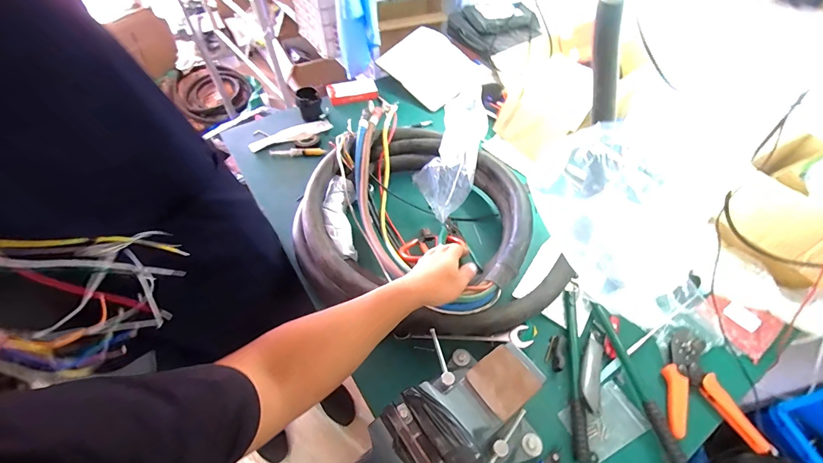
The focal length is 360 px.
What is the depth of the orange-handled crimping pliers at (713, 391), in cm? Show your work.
Opposite edges: (679, 329), (765, 455)
Actual size parallel to the image plane ≈ 24.9 cm
Size in the image = √((765 − 679)² + (455 − 329)²) = 153 px
Depth = focal length × actual size / size in the image = 360 × 24.9 / 153 = 58.6 cm
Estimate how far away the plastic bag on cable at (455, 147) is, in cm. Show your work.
Opposite edges: (481, 85), (427, 203)
Actual size parallel to the image plane ≈ 29.7 cm
Size in the image = √((481 − 427)² + (203 − 85)²) = 130 px
Depth = focal length × actual size / size in the image = 360 × 29.7 / 130 = 82.2 cm
